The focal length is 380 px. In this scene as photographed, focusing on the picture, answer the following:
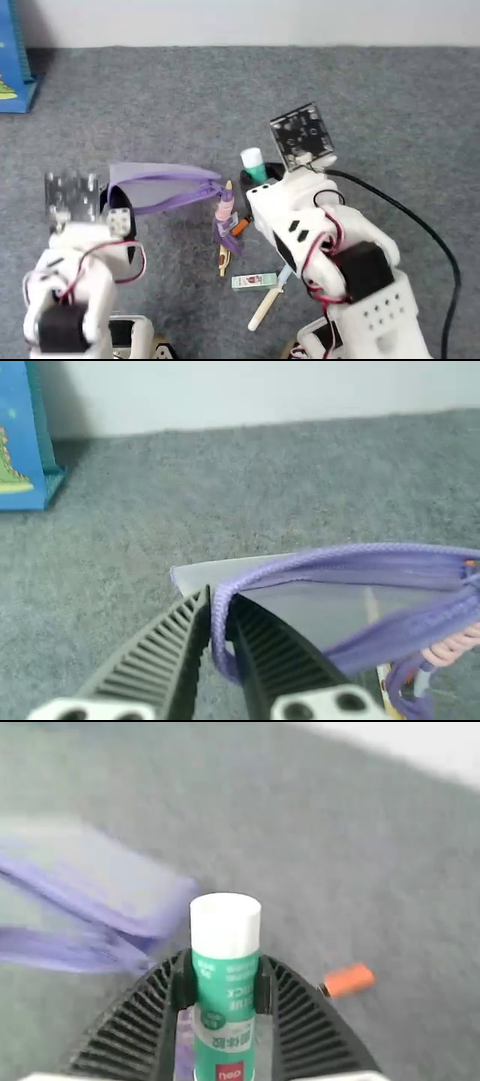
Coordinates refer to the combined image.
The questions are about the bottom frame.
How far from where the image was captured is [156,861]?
386 millimetres

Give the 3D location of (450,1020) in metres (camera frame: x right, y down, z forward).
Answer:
(0.170, 0.096, 0.302)

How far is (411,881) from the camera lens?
1.227 ft

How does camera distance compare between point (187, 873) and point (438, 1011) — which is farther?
point (187, 873)

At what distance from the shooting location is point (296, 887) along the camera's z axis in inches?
14.59

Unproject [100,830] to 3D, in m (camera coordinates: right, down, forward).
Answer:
(-0.146, -0.074, 0.407)

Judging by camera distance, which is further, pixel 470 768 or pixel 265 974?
pixel 470 768

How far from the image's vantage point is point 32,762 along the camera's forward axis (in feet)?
1.51

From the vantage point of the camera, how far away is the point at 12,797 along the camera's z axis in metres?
0.43

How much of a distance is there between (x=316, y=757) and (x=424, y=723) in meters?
0.12

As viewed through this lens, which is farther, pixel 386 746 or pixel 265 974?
pixel 386 746

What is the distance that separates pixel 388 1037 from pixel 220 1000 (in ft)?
0.74

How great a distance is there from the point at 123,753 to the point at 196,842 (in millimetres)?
167

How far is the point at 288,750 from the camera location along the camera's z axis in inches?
18.78

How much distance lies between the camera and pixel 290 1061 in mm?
85

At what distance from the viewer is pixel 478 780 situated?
1.341 feet

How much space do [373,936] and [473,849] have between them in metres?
0.16

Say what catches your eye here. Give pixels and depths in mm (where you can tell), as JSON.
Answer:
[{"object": "glue stick", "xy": [224, 923], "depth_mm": 115}, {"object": "pouch", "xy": [83, 894]}]
